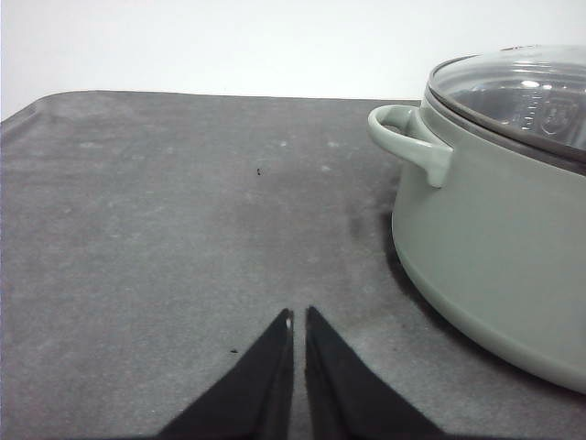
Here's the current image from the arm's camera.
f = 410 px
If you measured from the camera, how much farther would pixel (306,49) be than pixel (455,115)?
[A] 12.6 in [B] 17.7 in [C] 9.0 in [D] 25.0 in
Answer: B
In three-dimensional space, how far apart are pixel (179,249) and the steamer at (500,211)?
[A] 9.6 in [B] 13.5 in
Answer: A
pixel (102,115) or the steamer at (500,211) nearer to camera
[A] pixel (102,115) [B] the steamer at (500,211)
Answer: B
